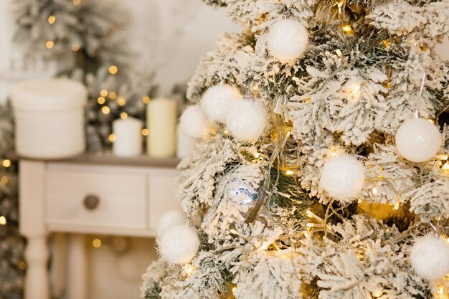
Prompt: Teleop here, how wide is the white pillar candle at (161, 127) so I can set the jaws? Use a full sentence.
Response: The real width of the white pillar candle at (161, 127) is roughly 0.07 meters.

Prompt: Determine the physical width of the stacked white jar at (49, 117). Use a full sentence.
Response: The breadth of the stacked white jar at (49, 117) is about 0.20 meters.

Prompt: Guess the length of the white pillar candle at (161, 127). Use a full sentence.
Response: Based on the photo, the length of the white pillar candle at (161, 127) is estimated at 0.15 meters.

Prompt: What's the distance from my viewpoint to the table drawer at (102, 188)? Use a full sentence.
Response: Looking through the camera, the table drawer at (102, 188) is about 2.29 meters away.

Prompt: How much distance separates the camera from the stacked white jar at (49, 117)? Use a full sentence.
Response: The stacked white jar at (49, 117) has a depth from the camera of 2.24 meters.

